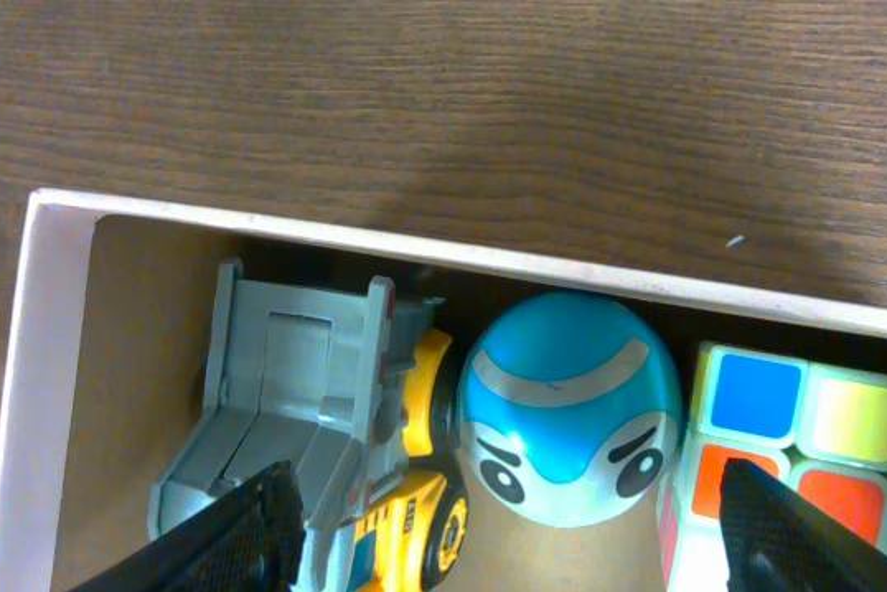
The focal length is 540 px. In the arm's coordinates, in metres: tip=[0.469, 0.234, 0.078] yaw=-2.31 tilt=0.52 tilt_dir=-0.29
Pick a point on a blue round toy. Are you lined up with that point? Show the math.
Blue round toy: at (569, 389)
Spot straight below the gripper: (523, 455)
Gap right in the picture ≈ 0.010 m
Gap up in the picture ≈ 0.014 m
Picture right, in the arm's axes = (cos(yaw), sin(yaw)) = (cos(-2.31), sin(-2.31)) = (-0.674, -0.739)
Picture up, in the arm's axes = (-sin(yaw), cos(yaw)) = (0.739, -0.674)
Move = gap right × picture right + gap up × picture up = 0.010 × (-0.674, -0.739) + 0.014 × (0.739, -0.674) = (0.004, -0.017) m
New position = tip + move = (0.469, 0.234) + (0.004, -0.017) = (0.473, 0.217) m
Distance to move = √(0.004² + (-0.017)²) = 0.017 m
Lined up (within 0.02 m)? 0.017 < 0.02, so yes
